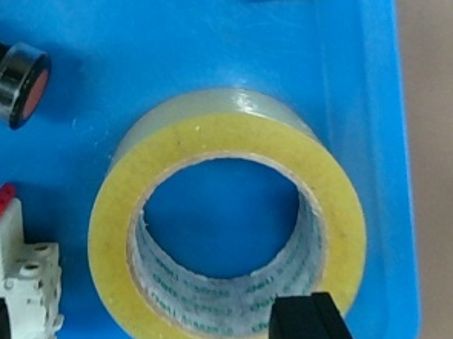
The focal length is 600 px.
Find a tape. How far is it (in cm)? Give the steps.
Pixel: (195, 319)
Edges: (109, 312), (328, 152)
Size in the image = sqrt((328 - 109)**2 + (312 - 152)**2) = 271 px
Real size ~ 10.7 cm
Distance = focal length * real size / size in the image = 600 * 10.7 / 271 = 23.7 cm
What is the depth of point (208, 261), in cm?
28.9
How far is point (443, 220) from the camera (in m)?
0.283
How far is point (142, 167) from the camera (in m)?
0.223
